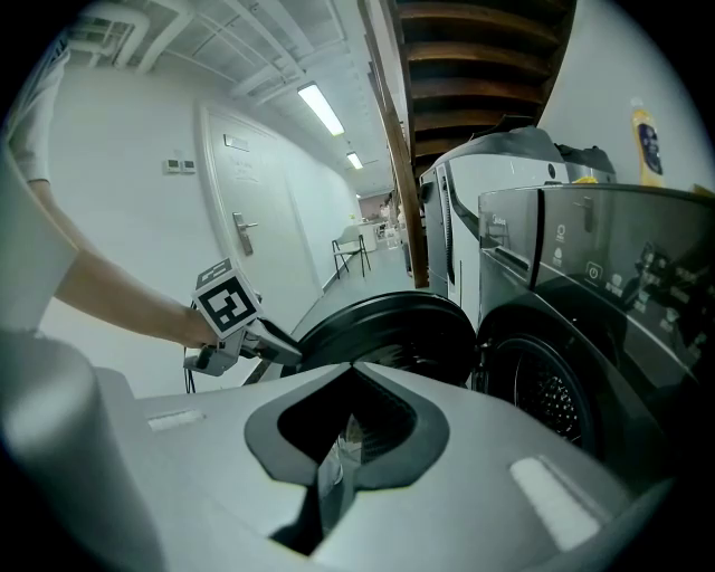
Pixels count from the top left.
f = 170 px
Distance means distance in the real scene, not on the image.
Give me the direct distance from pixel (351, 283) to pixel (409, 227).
~122 centimetres

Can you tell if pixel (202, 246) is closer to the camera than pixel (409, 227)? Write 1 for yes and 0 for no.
1

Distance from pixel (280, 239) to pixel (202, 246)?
~84 centimetres

